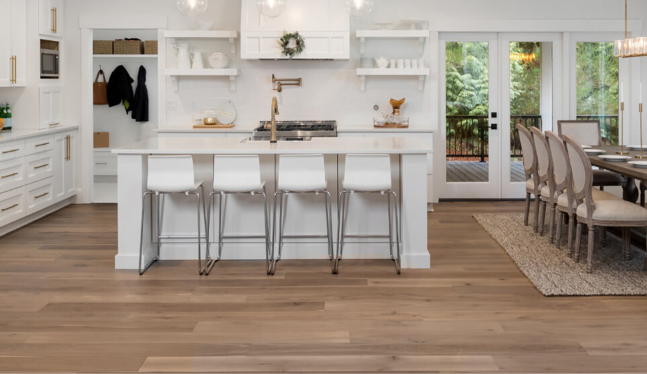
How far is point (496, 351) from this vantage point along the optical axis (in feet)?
10.2

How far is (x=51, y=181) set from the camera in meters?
6.76

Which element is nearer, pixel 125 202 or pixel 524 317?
pixel 524 317

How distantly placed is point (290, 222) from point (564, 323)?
213 cm

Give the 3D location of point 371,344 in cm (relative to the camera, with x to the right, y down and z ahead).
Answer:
(24, 77, 323)

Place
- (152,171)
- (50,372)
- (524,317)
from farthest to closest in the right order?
(152,171) → (524,317) → (50,372)

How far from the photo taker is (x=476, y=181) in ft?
25.3

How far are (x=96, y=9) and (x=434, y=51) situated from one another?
12.4 ft

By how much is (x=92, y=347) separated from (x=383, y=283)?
1877mm

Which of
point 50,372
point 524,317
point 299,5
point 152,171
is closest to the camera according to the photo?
point 50,372

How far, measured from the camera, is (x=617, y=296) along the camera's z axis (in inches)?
156

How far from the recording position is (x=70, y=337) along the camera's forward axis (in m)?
3.33

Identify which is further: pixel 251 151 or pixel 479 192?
pixel 479 192

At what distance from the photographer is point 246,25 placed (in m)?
6.99

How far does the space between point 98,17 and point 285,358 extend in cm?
555

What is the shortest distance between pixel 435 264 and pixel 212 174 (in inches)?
69.9

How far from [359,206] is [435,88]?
303 centimetres

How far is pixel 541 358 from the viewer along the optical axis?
304cm

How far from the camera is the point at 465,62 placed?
24.9 feet

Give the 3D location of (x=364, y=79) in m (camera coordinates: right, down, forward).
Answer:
(0.46, -1.20, 7.41)

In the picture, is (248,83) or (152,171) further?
(248,83)

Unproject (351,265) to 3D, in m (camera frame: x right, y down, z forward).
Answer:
(0.20, 0.56, 4.77)

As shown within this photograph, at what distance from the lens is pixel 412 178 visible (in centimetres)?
470
